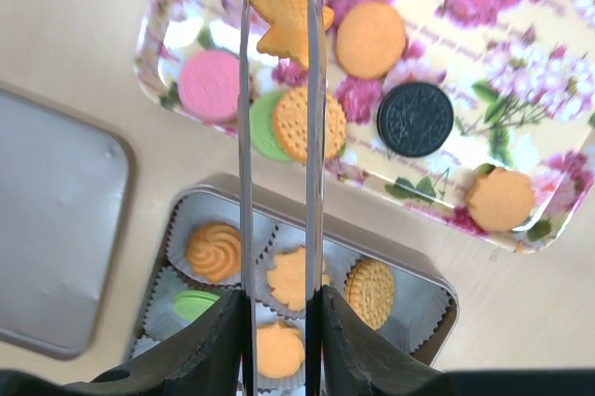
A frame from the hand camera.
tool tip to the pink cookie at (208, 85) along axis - 15.6 centimetres
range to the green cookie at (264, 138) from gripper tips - 13.1 centimetres
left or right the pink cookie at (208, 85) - Left
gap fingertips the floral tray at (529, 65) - 22.3 centimetres
